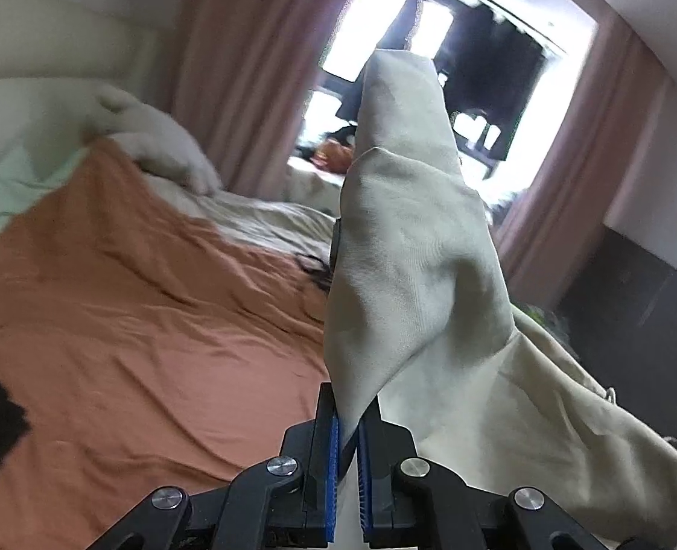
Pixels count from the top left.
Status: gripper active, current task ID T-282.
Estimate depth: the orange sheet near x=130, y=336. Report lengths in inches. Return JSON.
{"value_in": 25.2}
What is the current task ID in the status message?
The current task ID is T-282.
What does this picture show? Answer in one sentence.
It shows a gripper holding up a beige cloth item beside a bed in a room with a bright window.
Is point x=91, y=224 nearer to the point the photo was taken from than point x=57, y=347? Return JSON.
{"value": false}
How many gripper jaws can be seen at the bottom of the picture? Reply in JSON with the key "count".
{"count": 2}
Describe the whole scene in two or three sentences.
A black gripper with blue-lined jaws is pinching a piece of beige fabric in a bedroom. Behind it is a bed with an orange-brown cover and a pale stuffed toy or cushion near the head. Pinkish curtains frame a bright window where dark clothes appear to be hanging.
